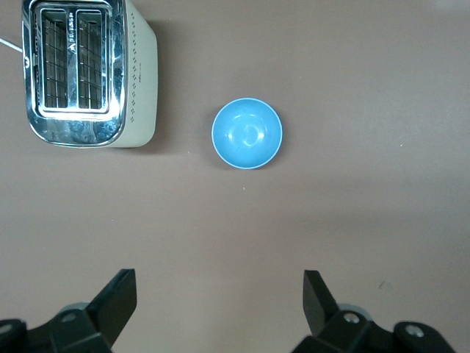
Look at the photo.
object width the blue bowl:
5.5 in
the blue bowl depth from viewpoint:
22.7 in
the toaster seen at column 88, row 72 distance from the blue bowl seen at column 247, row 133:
11.7 in
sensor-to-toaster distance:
17.4 in
